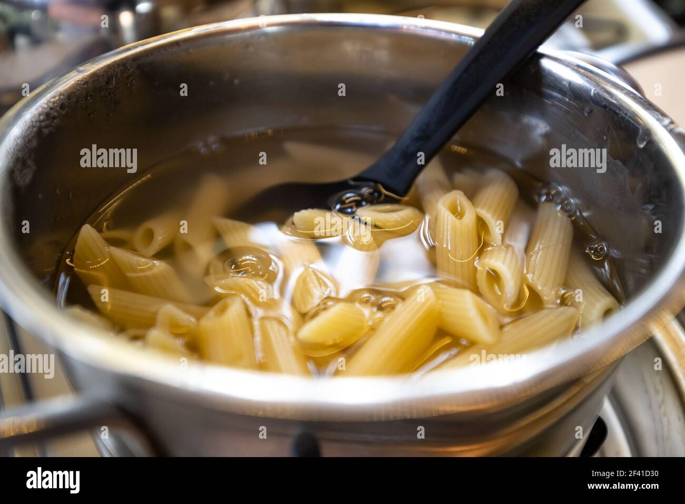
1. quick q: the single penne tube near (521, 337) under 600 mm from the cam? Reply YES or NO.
YES
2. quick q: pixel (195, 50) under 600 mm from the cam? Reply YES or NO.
YES
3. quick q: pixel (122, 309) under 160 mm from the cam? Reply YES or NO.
NO
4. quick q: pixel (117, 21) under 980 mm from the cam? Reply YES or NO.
YES
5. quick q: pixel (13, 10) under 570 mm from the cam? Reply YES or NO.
YES
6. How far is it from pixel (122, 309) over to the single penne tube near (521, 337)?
~124 mm
